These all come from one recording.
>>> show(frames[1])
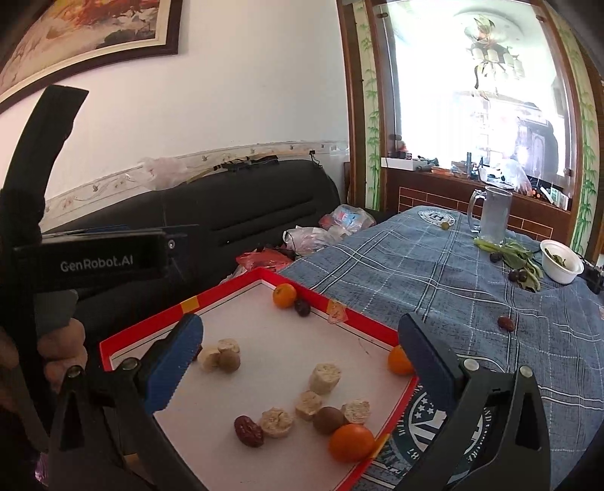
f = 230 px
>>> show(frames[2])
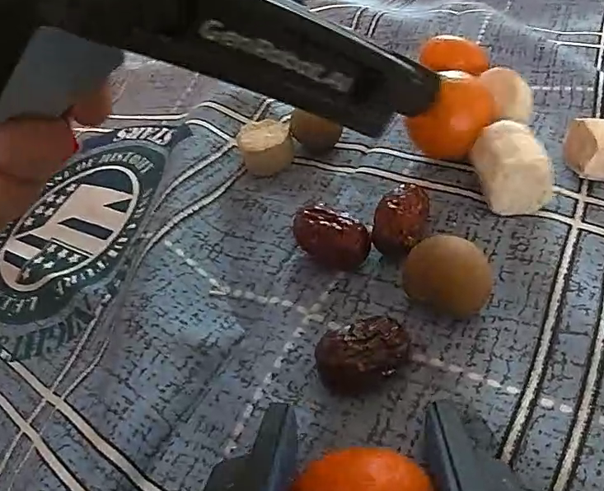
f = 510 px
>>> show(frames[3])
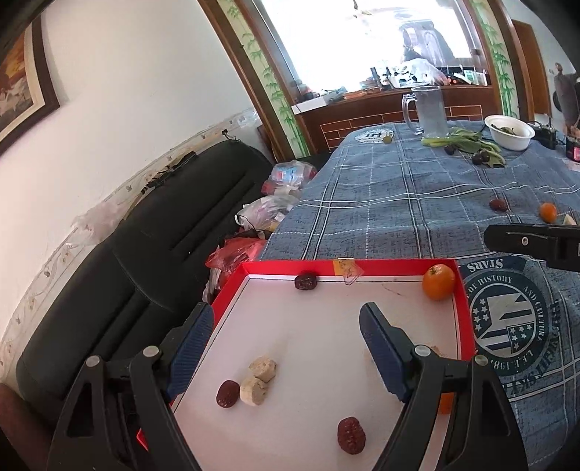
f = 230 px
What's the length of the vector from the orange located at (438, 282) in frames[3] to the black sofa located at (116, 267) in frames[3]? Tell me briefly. 91.4 cm or so.
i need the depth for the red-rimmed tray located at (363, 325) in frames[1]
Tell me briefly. Roughly 24.8 cm from the viewpoint.
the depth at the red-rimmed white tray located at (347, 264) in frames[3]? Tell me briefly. Maybe 22.6 cm.
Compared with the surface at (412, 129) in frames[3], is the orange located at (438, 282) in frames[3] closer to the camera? Yes.
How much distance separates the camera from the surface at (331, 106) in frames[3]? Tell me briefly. Estimated at 110.2 cm.
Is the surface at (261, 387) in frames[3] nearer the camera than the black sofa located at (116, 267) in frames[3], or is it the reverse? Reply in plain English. The surface at (261, 387) in frames[3], by the look of it.
